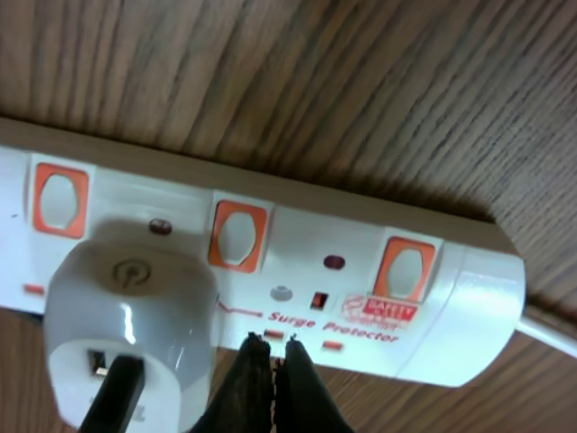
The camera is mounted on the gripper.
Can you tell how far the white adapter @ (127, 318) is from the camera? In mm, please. 96 mm
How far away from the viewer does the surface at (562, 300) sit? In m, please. 0.165 m
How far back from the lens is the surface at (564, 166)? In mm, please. 130 mm
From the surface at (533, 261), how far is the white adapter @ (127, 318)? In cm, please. 14.6 cm
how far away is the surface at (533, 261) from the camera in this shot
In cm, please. 15.4 cm
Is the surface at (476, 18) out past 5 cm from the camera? Yes
